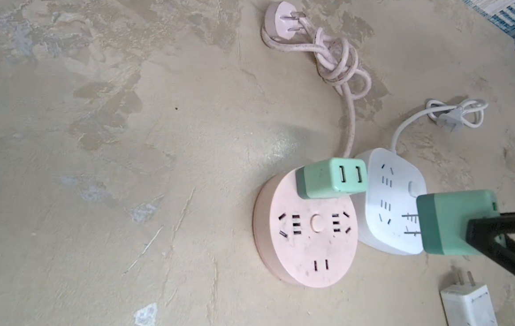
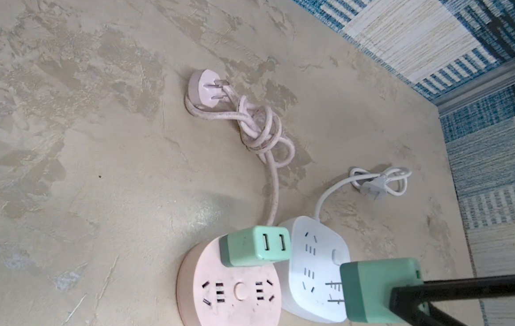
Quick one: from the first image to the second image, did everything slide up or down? down
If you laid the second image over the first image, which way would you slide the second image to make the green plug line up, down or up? up
